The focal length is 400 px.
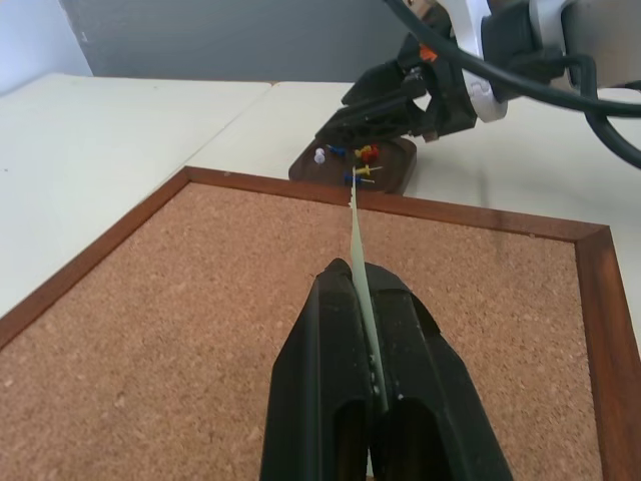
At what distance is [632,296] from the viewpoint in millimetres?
192

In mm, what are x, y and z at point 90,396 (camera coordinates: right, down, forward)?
(-99, 65, 168)

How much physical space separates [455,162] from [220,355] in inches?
8.96

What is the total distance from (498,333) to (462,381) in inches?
5.02

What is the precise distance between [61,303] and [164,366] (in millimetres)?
84

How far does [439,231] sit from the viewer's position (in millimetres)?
233

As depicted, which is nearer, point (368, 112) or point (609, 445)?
point (609, 445)

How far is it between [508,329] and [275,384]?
0.480 feet

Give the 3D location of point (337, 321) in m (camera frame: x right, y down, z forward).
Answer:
(0.003, 0.013, 0.068)

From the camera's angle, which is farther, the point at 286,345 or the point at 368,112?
the point at 368,112

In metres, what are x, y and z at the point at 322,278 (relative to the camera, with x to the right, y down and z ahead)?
(0.000, 0.007, 0.082)

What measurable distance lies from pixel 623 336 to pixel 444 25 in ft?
0.573

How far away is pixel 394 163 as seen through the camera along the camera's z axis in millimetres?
300

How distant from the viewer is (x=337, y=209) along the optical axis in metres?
0.259

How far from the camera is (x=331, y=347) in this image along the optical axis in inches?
2.46

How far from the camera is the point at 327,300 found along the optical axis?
0.240ft

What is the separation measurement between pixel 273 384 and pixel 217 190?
0.244 meters

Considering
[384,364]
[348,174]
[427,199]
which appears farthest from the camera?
[348,174]

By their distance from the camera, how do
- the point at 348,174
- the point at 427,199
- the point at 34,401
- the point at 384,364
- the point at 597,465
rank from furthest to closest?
1. the point at 348,174
2. the point at 427,199
3. the point at 34,401
4. the point at 597,465
5. the point at 384,364

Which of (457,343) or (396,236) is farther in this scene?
(396,236)

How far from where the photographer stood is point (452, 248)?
0.726 ft

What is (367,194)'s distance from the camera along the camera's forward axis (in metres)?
0.267

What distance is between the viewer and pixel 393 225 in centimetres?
24.1
